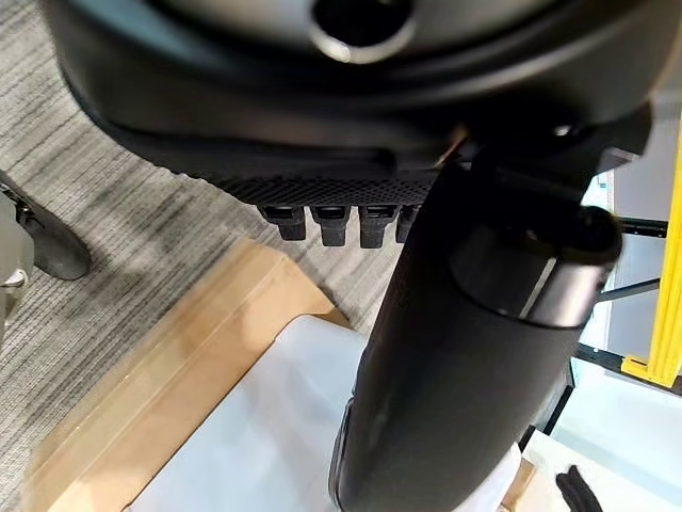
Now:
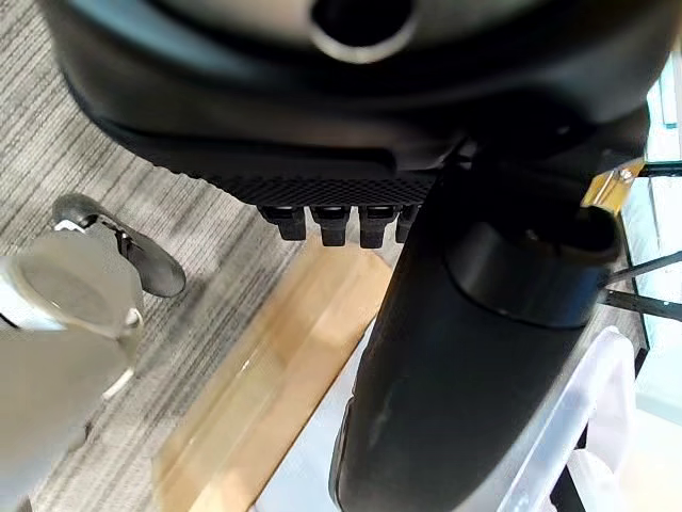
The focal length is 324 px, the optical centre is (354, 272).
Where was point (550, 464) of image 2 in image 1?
hidden
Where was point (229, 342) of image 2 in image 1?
[135, 335]
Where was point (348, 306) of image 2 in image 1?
[258, 309]
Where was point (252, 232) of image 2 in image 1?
[174, 224]
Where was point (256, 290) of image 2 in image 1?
[172, 285]
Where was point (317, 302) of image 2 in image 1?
[225, 301]
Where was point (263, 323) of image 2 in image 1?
[172, 318]
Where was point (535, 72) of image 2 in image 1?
on the gripper
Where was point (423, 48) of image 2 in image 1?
on the gripper
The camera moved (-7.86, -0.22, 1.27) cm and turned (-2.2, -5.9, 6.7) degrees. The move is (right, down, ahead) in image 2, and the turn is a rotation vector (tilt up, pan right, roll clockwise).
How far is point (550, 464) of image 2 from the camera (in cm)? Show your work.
Same point in image 1: hidden, so can't triangulate
Depth ≈ 26.9 cm
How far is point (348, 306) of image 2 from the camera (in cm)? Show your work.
Same point in image 1: (258, 309)
Lens distortion: small
Corrected for the turn = (258, 309) rotated by (2.2, 5.9, -6.7) degrees = (298, 304)
Disparity in x = 298 − 348 = -50 px
Pixels from centre = 298 − 354 = -56 px
Depth = (focal length × move right − pixels from centre × move ahead) ÷ disparity = (324 × (-7.86) − (-56) × 1.27) ÷ (-50) = (-2546.64 − (-71.12)) ÷ (-50) = -2475.52 ÷ (-50) = 49.5 cm
